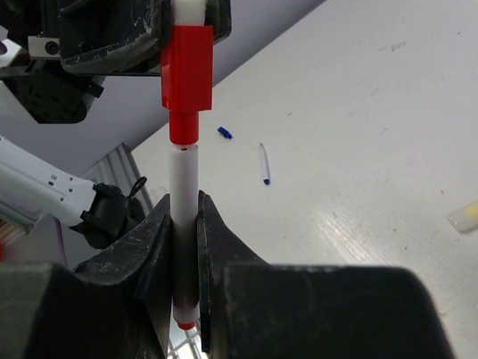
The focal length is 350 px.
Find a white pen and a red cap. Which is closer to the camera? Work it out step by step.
White pen: at (265, 164), depth ≈ 60.3 cm
Red cap: at (187, 56), depth ≈ 9.6 cm
Compare the depths: 9.6 < 60.3
Closer: red cap
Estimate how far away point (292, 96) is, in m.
0.668
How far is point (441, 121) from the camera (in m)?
0.490
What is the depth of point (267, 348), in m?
0.029
